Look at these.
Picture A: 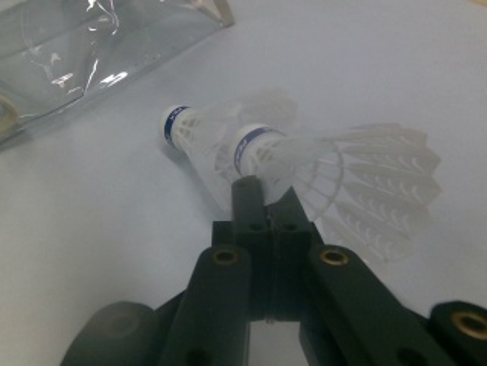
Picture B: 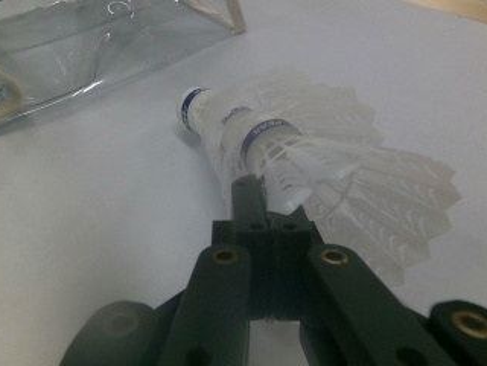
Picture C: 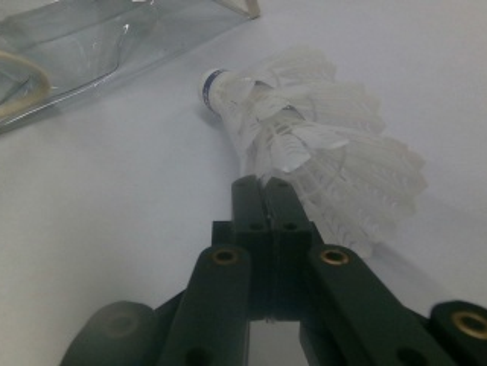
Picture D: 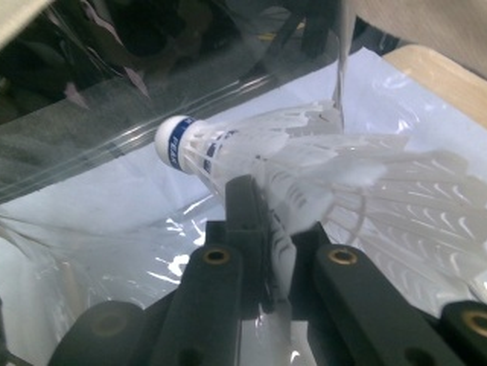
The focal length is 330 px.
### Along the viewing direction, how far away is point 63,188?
Approx. 27.4 cm.

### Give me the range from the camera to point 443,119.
Approx. 32.6 cm.

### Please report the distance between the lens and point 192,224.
Approx. 25.6 cm.

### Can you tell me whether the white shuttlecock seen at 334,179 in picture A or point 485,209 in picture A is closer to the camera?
The white shuttlecock seen at 334,179 in picture A.

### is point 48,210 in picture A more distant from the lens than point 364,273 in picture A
Yes.

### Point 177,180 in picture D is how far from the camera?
Approx. 28.0 cm.

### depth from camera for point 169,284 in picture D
Approx. 22.8 cm.

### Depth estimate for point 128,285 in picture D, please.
Approx. 22.6 cm.

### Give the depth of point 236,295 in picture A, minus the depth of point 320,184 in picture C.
-5.8 cm.

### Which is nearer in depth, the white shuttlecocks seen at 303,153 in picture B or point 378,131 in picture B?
The white shuttlecocks seen at 303,153 in picture B.

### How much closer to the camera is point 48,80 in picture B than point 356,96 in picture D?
10.1 cm.

